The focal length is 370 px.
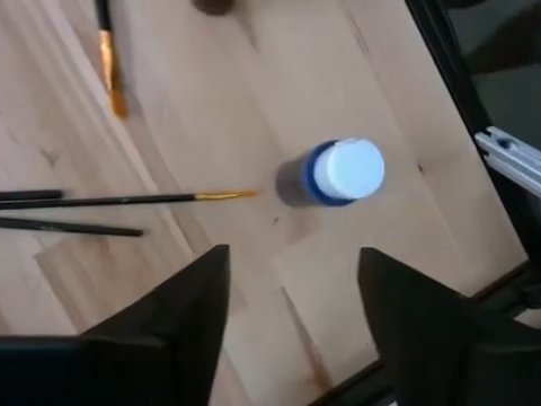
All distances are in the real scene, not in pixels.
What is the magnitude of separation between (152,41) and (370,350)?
0.26 metres

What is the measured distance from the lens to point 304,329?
0.25 metres

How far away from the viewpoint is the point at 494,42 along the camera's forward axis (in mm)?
303

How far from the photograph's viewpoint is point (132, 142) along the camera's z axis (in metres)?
0.23

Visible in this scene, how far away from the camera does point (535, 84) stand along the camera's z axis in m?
0.31

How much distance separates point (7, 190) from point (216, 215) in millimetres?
130

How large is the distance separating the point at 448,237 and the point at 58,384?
0.946ft

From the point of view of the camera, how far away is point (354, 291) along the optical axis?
0.856 feet

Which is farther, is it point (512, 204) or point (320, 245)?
point (512, 204)

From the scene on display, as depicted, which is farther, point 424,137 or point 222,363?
point 424,137

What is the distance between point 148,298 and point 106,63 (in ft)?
0.68

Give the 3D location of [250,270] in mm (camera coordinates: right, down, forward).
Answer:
(-13, 45, 247)

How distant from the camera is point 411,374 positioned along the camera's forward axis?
0.08 m

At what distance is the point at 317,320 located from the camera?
0.26 meters

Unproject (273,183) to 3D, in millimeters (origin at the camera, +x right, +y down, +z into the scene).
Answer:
(2, -14, 252)

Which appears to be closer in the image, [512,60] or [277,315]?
[277,315]

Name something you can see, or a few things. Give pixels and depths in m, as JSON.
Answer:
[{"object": "small blue bottle", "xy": [334, 173], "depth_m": 0.158}]

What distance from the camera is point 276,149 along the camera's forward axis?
25.4 cm
